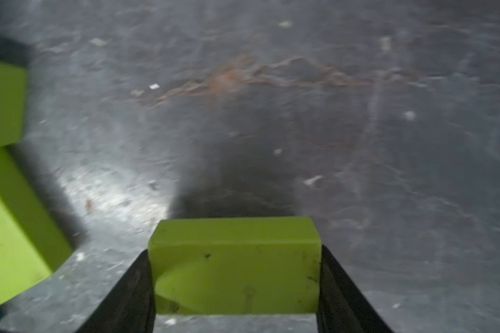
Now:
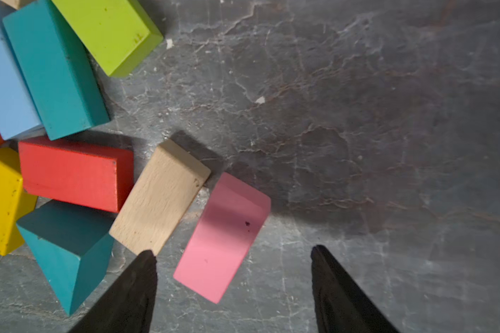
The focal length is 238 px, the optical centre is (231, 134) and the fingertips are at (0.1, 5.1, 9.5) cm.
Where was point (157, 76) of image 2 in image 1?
[63, 284]
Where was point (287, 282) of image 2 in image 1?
out of view
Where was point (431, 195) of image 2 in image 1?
out of view
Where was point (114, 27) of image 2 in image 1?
[9, 262]
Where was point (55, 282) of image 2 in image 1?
out of view
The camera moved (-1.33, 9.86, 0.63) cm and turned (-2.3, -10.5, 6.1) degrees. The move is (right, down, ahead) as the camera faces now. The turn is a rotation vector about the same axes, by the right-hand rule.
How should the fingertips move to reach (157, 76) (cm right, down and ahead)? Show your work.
Same point in image 1: (63, 284)
Lens distortion: small
Corrected for the turn = (63, 284) rotated by (2.3, 10.5, -6.1) degrees = (138, 270)
Disparity in y = 270 − 76 = 194 px
Pixels from centre = 270 − 134 = 136 px
Depth = (focal length × move down − pixels from centre × move ahead) / disparity = (238 × 9.86 − 136 × 0.63) / 194 = (2346.68 − 85.68) / 194 = 2261 / 194 = 11.7 cm
Right of the camera ≈ -3.6 cm
Down from the camera ≈ -2.6 cm
From the fingertips = (right, down, depth) − fingertips = (-3.6, -2.6, 11.7) − (0.1, 5.1, 9.5) = (-3.7, -7.7, 2.2) cm
Between the fingers? no
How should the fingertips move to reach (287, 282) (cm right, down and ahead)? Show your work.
Same point in image 1: out of view, so can't triangulate
Depth ≈ 13.4 cm
Right of the camera ≈ 3.1 cm
Down from the camera ≈ 7.8 cm
From the fingertips = (right, down, depth) − fingertips = (3.1, 7.8, 13.4) − (0.1, 5.1, 9.5) = (3.0, 2.7, 3.9) cm
Between the fingers? no
